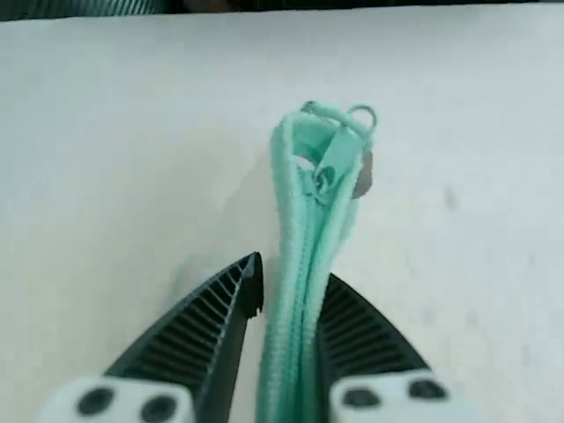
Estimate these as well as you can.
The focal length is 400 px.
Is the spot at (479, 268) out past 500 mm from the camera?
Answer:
no
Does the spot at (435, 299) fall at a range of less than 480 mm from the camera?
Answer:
yes
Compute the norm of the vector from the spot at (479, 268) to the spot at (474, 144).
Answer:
roughly 87 mm
